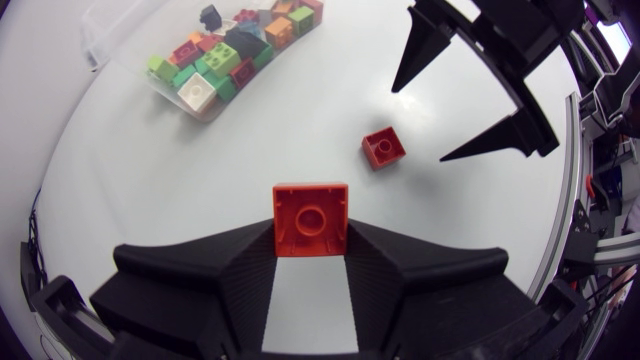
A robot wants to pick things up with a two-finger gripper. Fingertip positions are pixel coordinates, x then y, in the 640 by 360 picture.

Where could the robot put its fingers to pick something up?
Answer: [[357, 161], [402, 142]]

